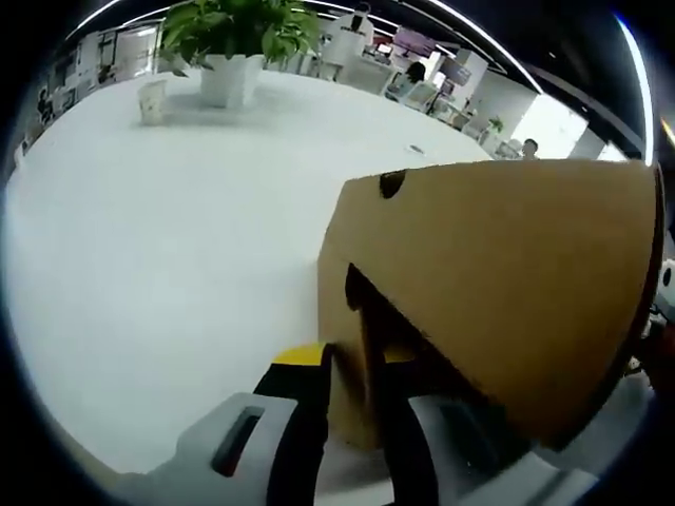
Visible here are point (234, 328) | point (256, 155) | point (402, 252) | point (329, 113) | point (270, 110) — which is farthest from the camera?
point (329, 113)

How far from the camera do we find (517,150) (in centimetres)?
330.9

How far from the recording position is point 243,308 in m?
0.159

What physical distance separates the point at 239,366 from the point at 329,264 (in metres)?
0.103

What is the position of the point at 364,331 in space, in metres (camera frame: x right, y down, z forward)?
(0.007, 0.037, 0.091)

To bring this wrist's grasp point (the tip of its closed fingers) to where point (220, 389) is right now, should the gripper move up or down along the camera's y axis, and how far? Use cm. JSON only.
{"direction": "down", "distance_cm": 5.1}

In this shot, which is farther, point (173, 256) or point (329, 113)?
point (329, 113)

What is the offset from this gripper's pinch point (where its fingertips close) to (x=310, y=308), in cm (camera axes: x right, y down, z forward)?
(-2.8, 0.2, 5.5)

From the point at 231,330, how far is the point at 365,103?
2.564 feet

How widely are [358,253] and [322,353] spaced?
0.054 meters

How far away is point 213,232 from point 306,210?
0.346ft

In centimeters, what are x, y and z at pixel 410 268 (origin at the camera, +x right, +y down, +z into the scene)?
(2.2, 0.8, 7.4)

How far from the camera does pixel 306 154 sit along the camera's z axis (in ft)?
1.069

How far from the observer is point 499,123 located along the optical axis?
11.634 feet

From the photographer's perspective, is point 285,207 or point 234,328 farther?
point 285,207

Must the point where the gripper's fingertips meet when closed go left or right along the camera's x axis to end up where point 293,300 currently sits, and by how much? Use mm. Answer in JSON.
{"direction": "left", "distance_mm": 42}

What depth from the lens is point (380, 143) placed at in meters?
0.446

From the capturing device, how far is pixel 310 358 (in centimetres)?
8.9

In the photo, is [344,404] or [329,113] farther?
[329,113]

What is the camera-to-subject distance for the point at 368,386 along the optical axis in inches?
2.89

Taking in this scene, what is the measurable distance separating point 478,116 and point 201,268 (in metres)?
4.301

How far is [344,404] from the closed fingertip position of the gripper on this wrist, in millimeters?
45

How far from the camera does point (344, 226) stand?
147mm

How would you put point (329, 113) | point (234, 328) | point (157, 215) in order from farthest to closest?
point (329, 113)
point (157, 215)
point (234, 328)

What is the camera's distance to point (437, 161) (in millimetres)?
506

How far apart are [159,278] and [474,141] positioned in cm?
140.4

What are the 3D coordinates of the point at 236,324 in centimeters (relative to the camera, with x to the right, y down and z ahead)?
(-8.5, 6.1, 15.0)
